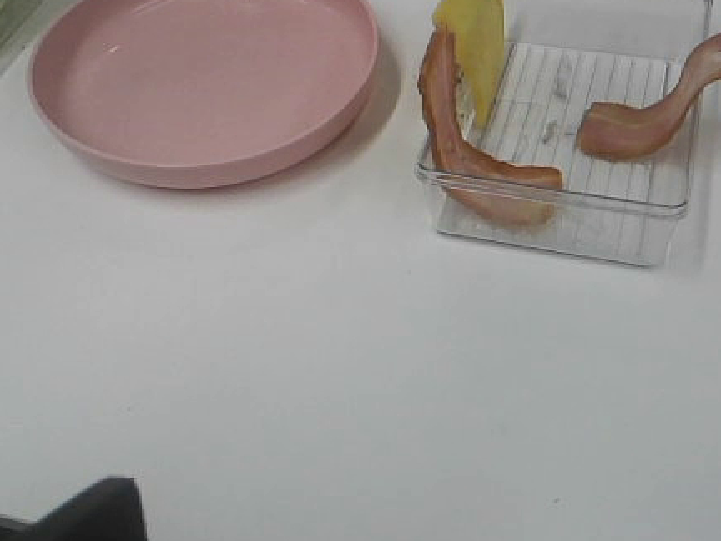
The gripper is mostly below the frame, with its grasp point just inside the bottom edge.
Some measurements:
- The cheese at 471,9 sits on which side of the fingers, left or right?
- Right
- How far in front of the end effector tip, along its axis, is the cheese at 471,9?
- 37.7 centimeters
